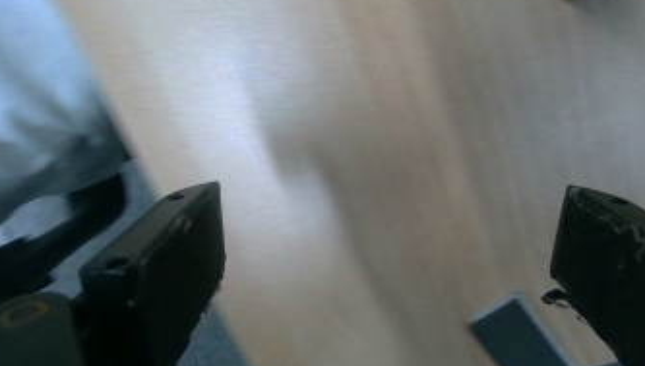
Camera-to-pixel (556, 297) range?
roughly 5.6 inches

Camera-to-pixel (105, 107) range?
roughly 8.9 inches

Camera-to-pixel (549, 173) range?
roughly 5.2 inches

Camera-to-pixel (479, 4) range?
roughly 4.8 inches

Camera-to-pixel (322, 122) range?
roughly 5.3 inches

